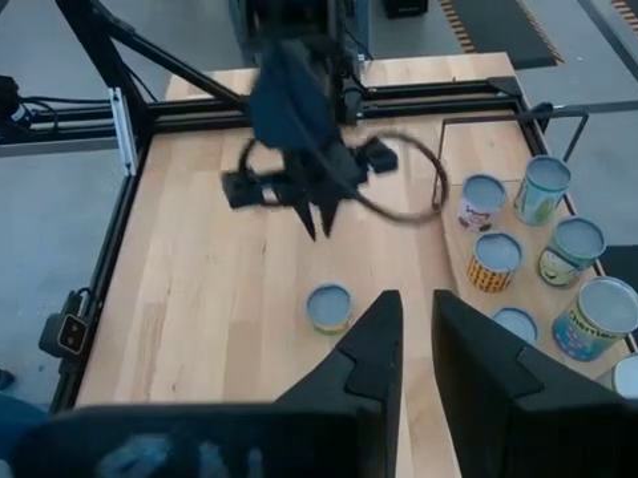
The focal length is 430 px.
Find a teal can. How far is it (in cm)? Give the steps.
Position in the image: (546, 173)
Edge pixels: (529, 223), (554, 159)
Size in the image = √((554 − 529)² + (223 − 159)²) = 69 px
Real size ≈ 9.9 cm
Distance from the camera = focal length × real size ÷ size in the image = 430 × 9.9 ÷ 69 = 61.7 cm
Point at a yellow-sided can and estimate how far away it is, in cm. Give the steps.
Position in the image: (497, 250)
Edge pixels: (479, 289), (507, 234)
Size in the image = √((507 − 479)² + (289 − 234)²) = 62 px
Real size ≈ 8.2 cm
Distance from the camera = focal length × real size ÷ size in the image = 430 × 8.2 ÷ 62 = 56.9 cm
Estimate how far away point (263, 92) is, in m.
0.314
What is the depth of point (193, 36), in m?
2.496
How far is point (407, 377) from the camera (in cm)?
56.7
